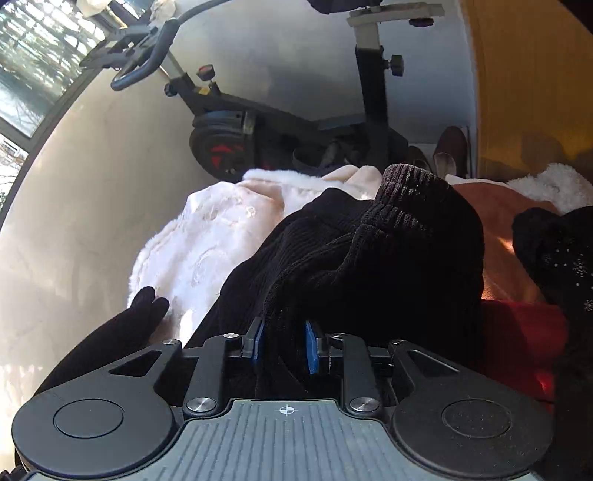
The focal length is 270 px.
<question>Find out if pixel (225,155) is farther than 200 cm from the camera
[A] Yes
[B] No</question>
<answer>B</answer>
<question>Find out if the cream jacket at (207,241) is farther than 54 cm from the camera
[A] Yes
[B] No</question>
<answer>B</answer>
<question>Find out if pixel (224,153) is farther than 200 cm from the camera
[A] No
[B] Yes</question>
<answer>A</answer>
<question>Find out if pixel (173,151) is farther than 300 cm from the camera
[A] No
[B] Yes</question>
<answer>A</answer>
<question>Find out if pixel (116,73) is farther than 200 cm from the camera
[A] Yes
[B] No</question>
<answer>B</answer>
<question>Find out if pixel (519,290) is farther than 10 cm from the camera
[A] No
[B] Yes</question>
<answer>B</answer>
